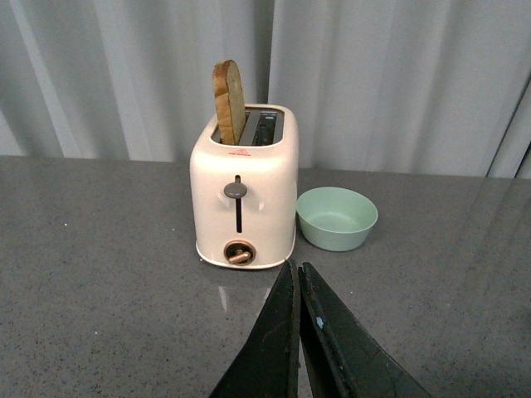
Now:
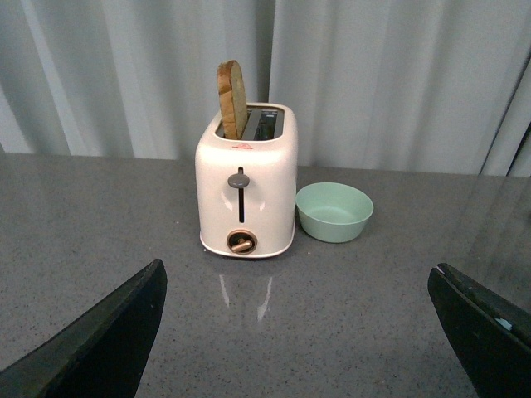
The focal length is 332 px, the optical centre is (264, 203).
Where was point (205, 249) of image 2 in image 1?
[201, 260]
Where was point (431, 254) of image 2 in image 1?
[438, 264]
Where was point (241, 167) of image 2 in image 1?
[238, 176]
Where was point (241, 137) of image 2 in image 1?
[238, 141]
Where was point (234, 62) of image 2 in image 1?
[231, 62]
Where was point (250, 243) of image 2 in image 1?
[248, 254]
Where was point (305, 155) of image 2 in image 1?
[306, 157]
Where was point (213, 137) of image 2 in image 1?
[209, 142]
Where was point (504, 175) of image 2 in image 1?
[511, 177]
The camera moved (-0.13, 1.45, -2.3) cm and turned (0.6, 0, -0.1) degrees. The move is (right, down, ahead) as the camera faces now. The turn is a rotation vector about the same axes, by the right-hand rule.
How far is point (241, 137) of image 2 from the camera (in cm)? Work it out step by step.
In image 1: (238, 141)
Lens distortion: small
With the camera's turn undone = (238, 141) rotated by (-0.6, 0, 0.1) degrees = (238, 145)
Disparity in y = 145 - 137 = 8 px, too small to triangulate
Depth ≈ 45.9 cm
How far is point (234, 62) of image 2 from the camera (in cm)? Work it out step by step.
In image 1: (231, 62)
Lens distortion: small
With the camera's turn undone = (231, 62) rotated by (-0.6, 0, 0.1) degrees = (231, 66)
Disparity in y = 66 - 62 = 4 px, too small to triangulate
Depth ≈ 44.3 cm
